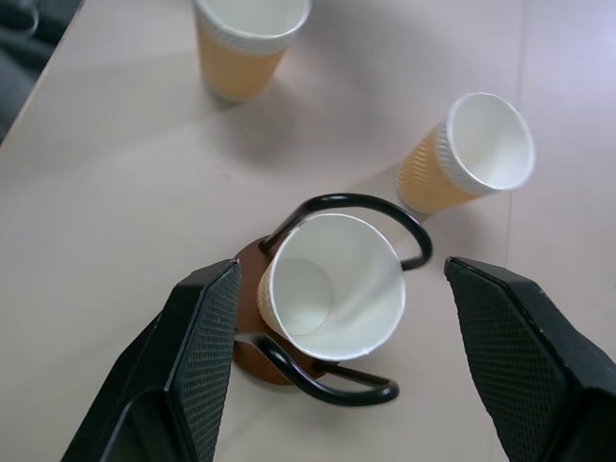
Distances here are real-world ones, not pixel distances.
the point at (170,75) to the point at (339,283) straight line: 20.7 cm
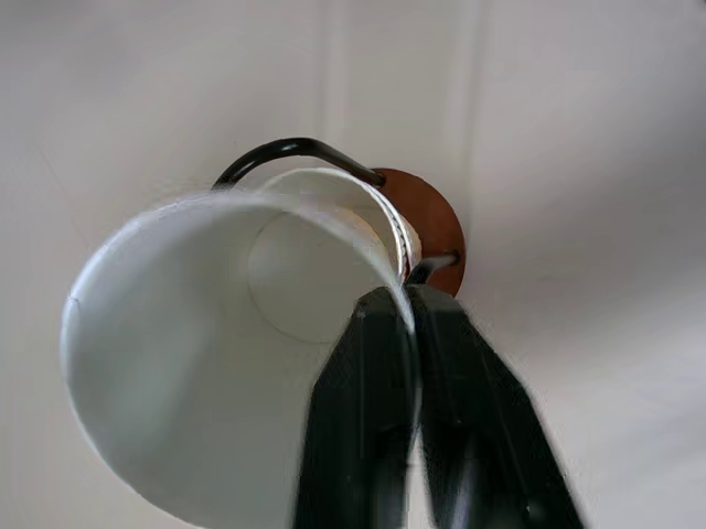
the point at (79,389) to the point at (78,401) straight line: 0.2 cm
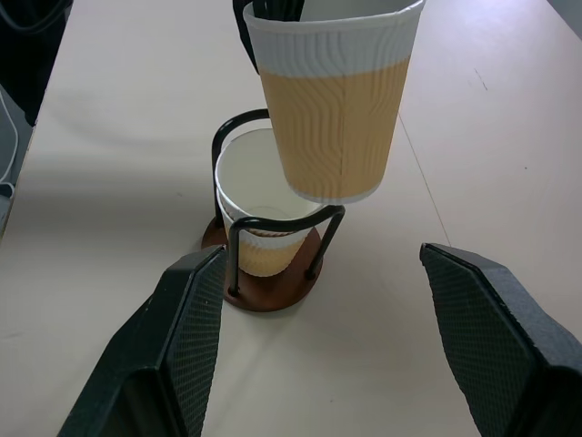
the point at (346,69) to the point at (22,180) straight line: 32.6 cm
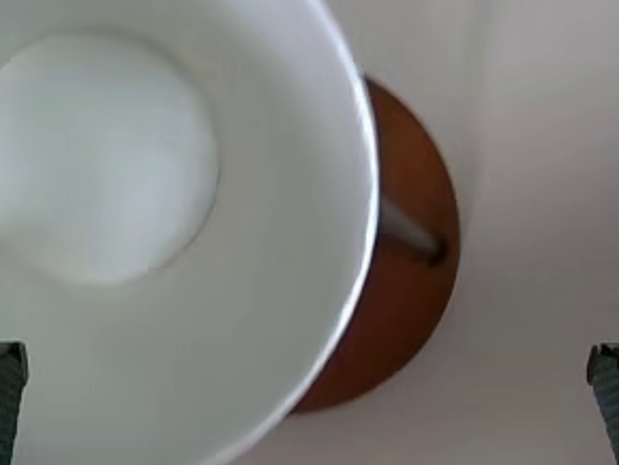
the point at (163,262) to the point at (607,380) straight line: 13.1 cm
